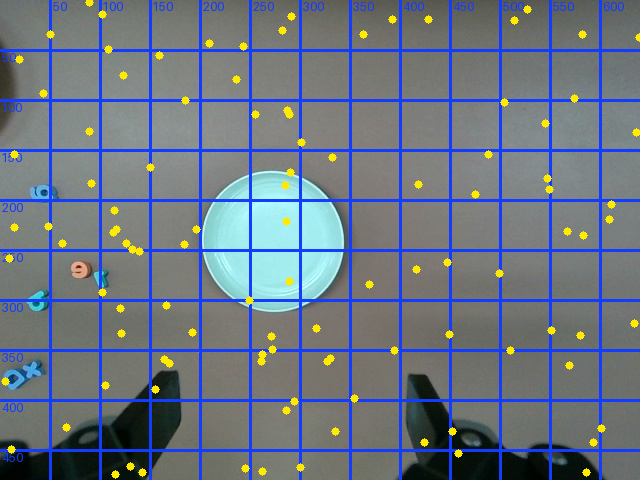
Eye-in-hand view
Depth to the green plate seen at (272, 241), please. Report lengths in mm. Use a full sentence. Measured from the camera, the green plate seen at (272, 241) is 558 mm away.
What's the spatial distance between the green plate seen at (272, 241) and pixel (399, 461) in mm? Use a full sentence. The real-world distance between the green plate seen at (272, 241) and pixel (399, 461) is approximately 399 mm.
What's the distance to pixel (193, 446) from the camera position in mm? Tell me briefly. The picture puts pixel (193, 446) at a depth of 616 mm.
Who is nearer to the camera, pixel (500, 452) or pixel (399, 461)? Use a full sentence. For pixel (500, 452) versus pixel (399, 461), closer to the camera is pixel (500, 452).
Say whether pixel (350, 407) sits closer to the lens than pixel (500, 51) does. Nope
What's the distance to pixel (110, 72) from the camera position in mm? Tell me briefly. The picture puts pixel (110, 72) at a depth of 539 mm.
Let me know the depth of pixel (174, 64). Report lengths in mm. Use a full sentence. Relative to the camera, pixel (174, 64) sits at a depth of 535 mm.
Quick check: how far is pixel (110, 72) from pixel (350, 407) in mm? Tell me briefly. The straight-line distance between pixel (110, 72) and pixel (350, 407) is 603 mm.
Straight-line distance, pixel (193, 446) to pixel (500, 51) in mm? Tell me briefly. Between pixel (193, 446) and pixel (500, 51), the distance is 743 mm.
